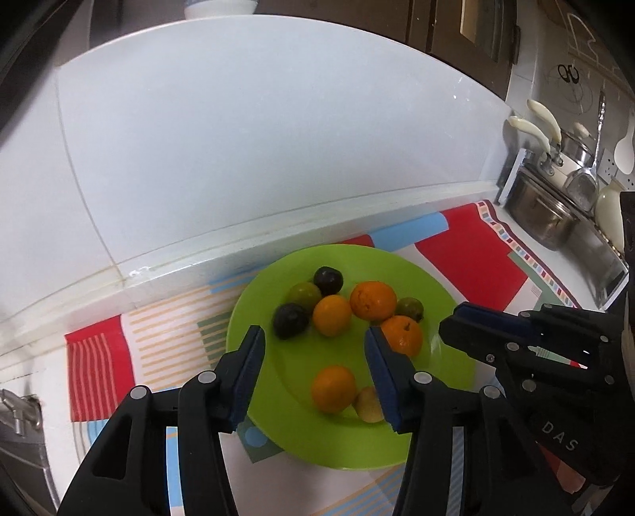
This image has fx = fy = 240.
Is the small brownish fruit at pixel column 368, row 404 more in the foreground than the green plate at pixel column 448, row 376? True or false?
true
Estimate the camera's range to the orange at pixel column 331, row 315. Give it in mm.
The camera sees the orange at pixel column 331, row 315 at a depth of 193mm.
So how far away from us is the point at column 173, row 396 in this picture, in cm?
The camera sees the point at column 173, row 396 at a depth of 6.9cm.
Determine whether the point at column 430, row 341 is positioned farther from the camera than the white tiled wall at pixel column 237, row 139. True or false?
true
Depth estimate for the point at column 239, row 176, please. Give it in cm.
The point at column 239, row 176 sits 18.7cm from the camera.
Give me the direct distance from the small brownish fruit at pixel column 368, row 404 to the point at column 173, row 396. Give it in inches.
The small brownish fruit at pixel column 368, row 404 and the point at column 173, row 396 are 5.0in apart.
